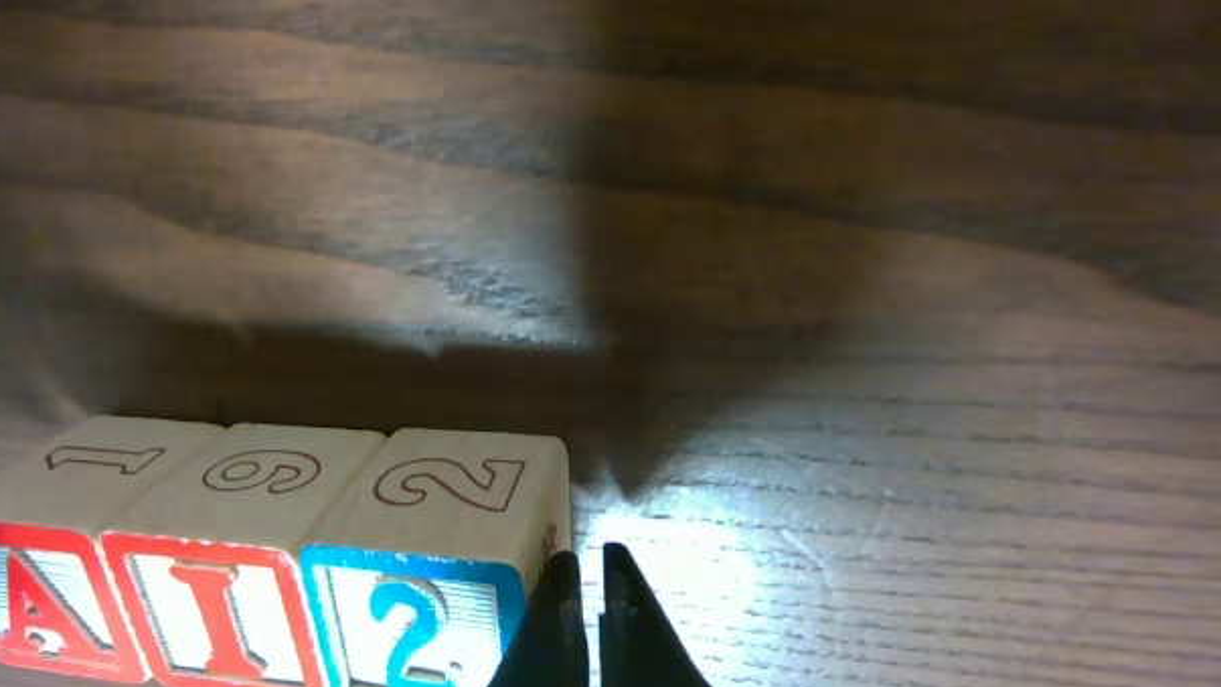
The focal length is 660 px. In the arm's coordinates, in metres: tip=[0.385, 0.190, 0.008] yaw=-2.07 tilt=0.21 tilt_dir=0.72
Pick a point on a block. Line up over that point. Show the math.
Block: at (13, 529)
Spot straight below the gripper: (585, 535)
Gap right in the image: about -0.075 m
Gap up in the image: about 0.013 m
Image right, in the arm's axes = (cos(yaw), sin(yaw)) = (cos(-2.07), sin(-2.07)) = (-0.479, -0.878)
Image up, in the arm's axes = (-sin(yaw), cos(yaw)) = (0.878, -0.479)
Move = gap right * image right + gap up * image up = -0.075 * (-0.479, -0.878) + 0.013 * (0.878, -0.479) = (0.047, 0.060) m
Target = tip + move = (0.385, 0.190) + (0.047, 0.060) = (0.432, 0.250) m
Distance to move = sqrt(0.047^2 + 0.060^2) = 0.076 m
Lined up before the move (within 0.02 m)? 0.076 >= 0.02, so no
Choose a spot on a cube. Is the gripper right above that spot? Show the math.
Cube: at (201, 544)
Spot straight below the gripper: (585, 535)
Gap right in the image: about -0.045 m
Gap up in the image: about 0.014 m
Image right, in the arm's axes = (cos(yaw), sin(yaw)) = (cos(-2.07), sin(-2.07)) = (-0.479, -0.878)
Image up, in the arm's axes = (-sin(yaw), cos(yaw)) = (0.878, -0.479)
Move = gap right * image right + gap up * image up = -0.045 * (-0.479, -0.878) + 0.014 * (0.878, -0.479) = (0.034, 0.033) m
Target = tip + move = (0.385, 0.190) + (0.034, 0.033) = (0.419, 0.223) m
Distance to move = sqrt(0.034^2 + 0.033^2) = 0.047 m
Lined up (within 0.02 m)? 0.047 >= 0.02, so no
